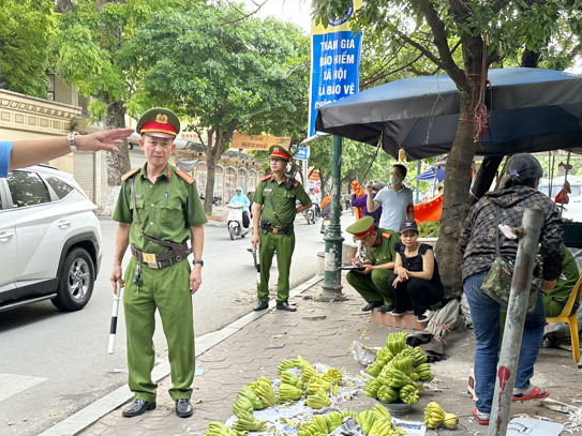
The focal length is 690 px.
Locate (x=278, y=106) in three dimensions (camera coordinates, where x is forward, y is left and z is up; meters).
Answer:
(27.37, 0.52, 4.40)

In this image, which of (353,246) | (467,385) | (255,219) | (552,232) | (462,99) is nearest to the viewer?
(552,232)

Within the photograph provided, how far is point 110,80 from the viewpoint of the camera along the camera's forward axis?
75.6 feet

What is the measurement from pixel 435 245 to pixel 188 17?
18598 millimetres

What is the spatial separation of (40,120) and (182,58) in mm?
7964

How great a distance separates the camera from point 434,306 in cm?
763

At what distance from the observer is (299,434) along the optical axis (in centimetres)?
425

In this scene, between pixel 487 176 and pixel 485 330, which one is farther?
pixel 487 176

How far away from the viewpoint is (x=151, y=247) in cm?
488

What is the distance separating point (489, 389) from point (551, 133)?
5.58 metres

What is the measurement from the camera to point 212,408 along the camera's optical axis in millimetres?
5105

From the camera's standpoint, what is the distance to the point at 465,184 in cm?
805

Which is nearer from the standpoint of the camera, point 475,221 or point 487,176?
point 475,221

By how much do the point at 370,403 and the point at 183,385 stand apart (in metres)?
1.42

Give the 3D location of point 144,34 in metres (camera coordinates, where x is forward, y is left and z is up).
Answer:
(23.71, 5.07, 6.31)

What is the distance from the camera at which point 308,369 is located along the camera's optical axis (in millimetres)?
5653

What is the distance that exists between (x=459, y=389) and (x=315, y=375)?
1.19m

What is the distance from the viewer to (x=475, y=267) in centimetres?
492

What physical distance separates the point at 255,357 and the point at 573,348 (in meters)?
3.02

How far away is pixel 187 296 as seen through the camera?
494cm

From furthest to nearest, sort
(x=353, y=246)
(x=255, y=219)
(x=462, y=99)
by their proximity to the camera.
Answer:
(x=353, y=246) → (x=255, y=219) → (x=462, y=99)

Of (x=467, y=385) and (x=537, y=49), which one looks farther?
(x=537, y=49)

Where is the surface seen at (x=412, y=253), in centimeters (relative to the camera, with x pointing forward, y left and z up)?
(744, -129, -38)
